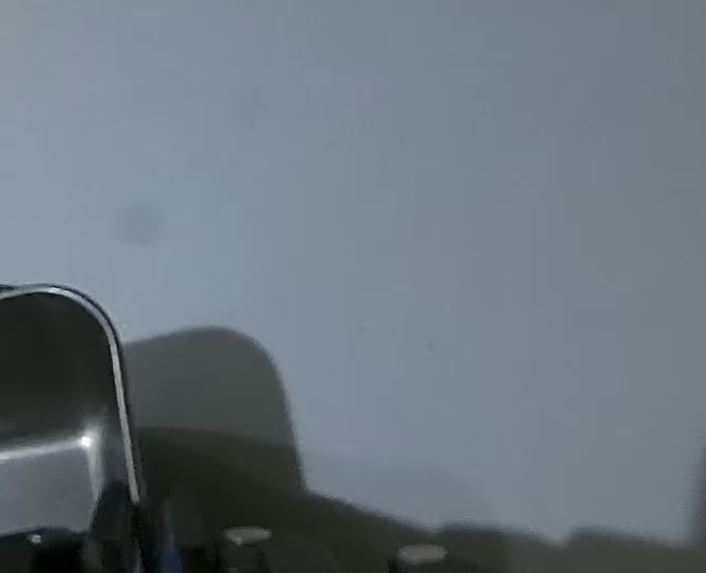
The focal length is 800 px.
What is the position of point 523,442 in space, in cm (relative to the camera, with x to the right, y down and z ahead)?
(4.0, 3.5, 17.9)

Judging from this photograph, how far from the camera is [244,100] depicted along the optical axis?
23.3 centimetres

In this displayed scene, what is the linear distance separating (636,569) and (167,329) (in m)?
0.12

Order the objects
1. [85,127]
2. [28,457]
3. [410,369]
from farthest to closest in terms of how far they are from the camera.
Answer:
[85,127] > [410,369] > [28,457]

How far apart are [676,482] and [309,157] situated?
0.13 metres

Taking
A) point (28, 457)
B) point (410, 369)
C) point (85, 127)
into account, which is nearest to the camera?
point (28, 457)

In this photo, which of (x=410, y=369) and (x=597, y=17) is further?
(x=597, y=17)

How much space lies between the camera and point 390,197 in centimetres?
21.5

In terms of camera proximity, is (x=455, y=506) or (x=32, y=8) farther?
(x=32, y=8)

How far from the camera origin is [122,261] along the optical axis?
204mm

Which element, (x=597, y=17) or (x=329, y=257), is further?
(x=597, y=17)

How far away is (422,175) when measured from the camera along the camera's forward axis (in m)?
0.22

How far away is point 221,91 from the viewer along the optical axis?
235 millimetres

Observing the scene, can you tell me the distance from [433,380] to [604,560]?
0.06m

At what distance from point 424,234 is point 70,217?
96mm

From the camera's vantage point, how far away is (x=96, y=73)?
9.48 inches

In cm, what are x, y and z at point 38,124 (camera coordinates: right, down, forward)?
(-9.5, -5.1, 23.0)

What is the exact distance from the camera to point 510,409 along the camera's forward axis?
0.601ft

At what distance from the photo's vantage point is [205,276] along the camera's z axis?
0.20m

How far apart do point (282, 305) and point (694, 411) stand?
106 millimetres

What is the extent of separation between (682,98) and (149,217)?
0.551 feet

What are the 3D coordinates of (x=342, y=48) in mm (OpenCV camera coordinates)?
(-1, -74, 245)

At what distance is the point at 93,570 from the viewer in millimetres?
98
